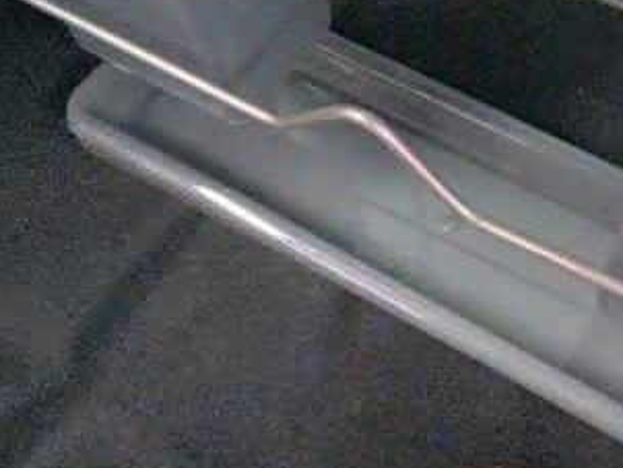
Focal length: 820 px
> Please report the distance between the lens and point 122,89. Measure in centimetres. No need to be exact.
25 cm
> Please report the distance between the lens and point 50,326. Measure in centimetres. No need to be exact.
24 cm
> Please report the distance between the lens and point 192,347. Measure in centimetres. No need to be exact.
23 cm
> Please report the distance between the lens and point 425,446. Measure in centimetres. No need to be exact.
21 cm
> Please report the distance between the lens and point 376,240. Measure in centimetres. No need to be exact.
22 cm
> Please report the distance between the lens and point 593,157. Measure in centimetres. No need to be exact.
22 cm
